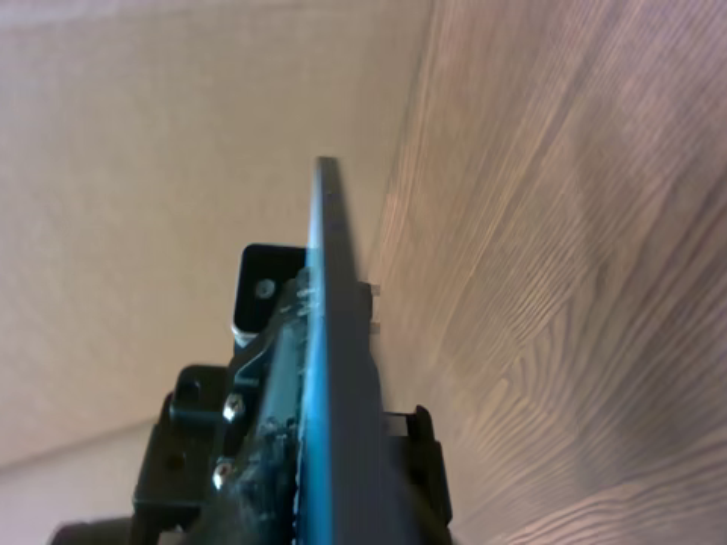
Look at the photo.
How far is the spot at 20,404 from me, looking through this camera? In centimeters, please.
60.2 cm.
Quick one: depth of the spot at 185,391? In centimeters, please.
17.4 cm.
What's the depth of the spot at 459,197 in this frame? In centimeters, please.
48.1 cm.
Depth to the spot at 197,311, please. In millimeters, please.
615 mm.
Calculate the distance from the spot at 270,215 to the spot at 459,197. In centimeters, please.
20.7 cm.
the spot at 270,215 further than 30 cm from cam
Yes.
